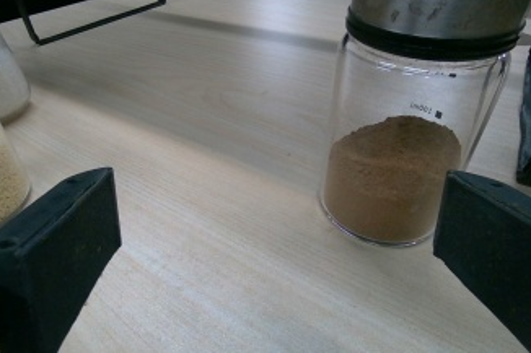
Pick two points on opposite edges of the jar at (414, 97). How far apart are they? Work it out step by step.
True size ≈ 5.4 cm
Endpoints: (336, 81), (490, 113)
Size in the image = sqrt((490 - 336)^2 + (113 - 81)^2) = 157 px
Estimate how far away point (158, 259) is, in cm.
15.9
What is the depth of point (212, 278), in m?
0.151
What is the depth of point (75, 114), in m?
0.264
